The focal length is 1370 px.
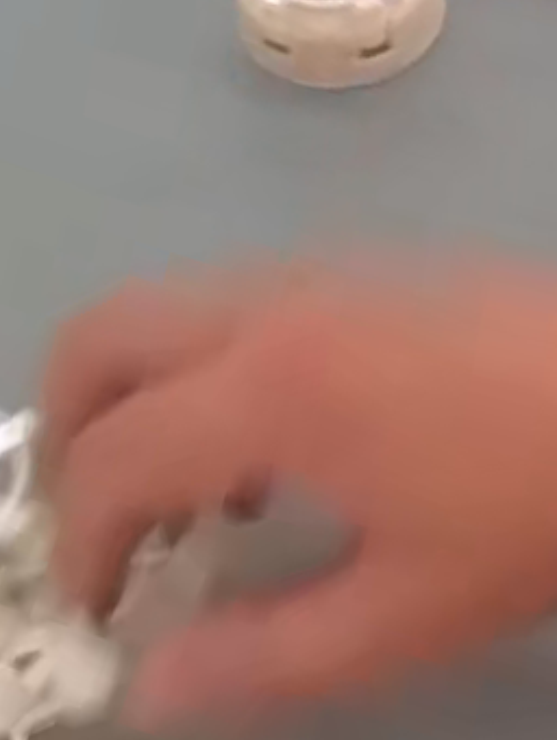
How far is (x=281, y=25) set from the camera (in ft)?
1.280

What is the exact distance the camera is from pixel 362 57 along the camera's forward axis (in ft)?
1.288

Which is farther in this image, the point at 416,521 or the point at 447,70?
the point at 447,70

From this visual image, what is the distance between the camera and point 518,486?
24.8 cm

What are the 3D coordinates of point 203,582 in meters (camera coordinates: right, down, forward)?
(-0.014, 0.040, 0.270)

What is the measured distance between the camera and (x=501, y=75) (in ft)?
1.286

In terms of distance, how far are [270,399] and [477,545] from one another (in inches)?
1.81

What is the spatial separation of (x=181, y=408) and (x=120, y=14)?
256 millimetres

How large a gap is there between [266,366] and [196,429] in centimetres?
1.8

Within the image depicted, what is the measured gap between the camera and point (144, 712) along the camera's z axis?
27.5 centimetres

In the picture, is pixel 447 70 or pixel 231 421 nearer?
pixel 231 421

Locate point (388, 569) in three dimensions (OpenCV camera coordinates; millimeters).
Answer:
(20, 36, 254)

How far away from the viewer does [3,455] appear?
1.080 ft

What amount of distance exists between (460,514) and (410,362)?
0.029 meters

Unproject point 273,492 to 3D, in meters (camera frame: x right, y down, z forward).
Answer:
(-0.001, 0.022, 0.256)

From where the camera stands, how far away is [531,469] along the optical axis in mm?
247

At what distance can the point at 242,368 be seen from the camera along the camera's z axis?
25.4 cm

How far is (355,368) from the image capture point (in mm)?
250

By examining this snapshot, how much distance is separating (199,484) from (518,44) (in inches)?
7.98

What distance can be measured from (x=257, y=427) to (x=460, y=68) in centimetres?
17.9
